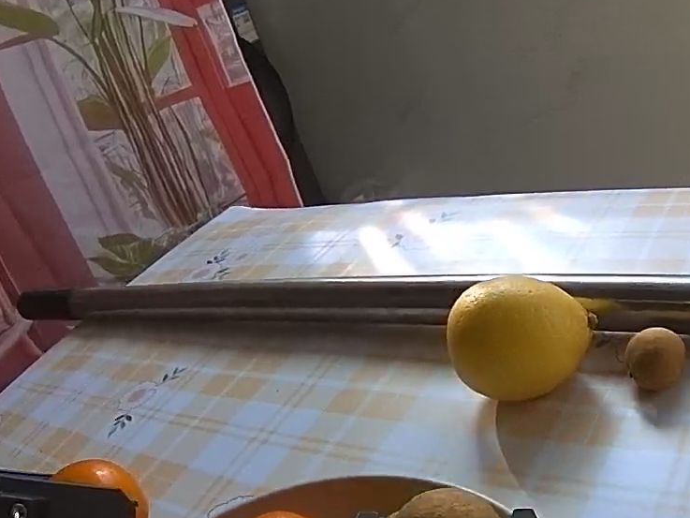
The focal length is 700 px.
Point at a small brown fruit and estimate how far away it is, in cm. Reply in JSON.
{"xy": [656, 354], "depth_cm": 28.7}
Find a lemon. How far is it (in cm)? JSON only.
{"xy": [516, 333], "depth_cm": 29.0}
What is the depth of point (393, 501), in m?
0.257
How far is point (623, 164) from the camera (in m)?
1.467
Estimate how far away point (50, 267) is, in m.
0.872
